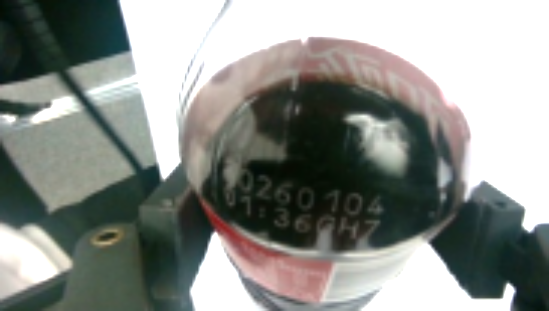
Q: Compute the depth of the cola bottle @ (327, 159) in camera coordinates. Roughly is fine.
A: 0.06 m
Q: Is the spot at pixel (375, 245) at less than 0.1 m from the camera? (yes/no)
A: yes
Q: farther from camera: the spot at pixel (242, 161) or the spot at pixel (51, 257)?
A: the spot at pixel (51, 257)
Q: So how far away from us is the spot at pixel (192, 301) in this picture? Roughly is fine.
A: 0.17 m
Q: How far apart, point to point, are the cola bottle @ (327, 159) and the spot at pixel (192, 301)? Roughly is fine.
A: 0.15 m
